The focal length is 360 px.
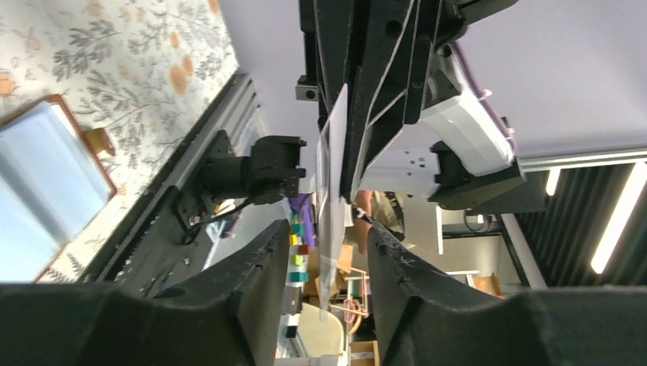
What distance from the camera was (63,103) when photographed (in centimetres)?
30.5

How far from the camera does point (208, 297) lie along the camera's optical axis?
0.225ft

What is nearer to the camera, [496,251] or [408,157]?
[408,157]

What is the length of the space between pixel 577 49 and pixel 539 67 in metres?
0.069

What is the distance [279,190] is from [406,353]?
1.372ft

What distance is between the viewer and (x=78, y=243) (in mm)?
312

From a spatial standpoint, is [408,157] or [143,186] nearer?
[143,186]

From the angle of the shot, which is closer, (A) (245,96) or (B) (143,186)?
(B) (143,186)

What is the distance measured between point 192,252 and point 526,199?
0.891m

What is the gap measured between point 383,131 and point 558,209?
431.6cm

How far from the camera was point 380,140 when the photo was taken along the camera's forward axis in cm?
19.6

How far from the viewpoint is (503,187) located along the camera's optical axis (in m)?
0.455

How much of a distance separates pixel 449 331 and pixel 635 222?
3.790 metres

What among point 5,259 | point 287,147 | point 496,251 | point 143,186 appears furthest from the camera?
point 496,251

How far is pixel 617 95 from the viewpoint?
70.8 centimetres

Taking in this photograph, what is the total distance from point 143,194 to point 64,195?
0.099 metres

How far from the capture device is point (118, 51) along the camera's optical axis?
1.255ft

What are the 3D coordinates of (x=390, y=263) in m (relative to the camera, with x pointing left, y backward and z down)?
(-0.018, -0.096, 0.022)

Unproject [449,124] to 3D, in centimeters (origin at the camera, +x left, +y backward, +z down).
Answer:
(-13.2, -36.9, -6.1)

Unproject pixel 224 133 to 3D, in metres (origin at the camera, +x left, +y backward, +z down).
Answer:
(0.164, -0.590, -0.081)

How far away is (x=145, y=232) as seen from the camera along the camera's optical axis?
1.299 ft

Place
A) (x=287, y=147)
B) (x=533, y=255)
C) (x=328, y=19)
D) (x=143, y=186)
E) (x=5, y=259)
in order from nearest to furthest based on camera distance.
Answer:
(x=328, y=19), (x=5, y=259), (x=143, y=186), (x=287, y=147), (x=533, y=255)

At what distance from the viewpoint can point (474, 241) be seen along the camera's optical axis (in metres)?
4.658
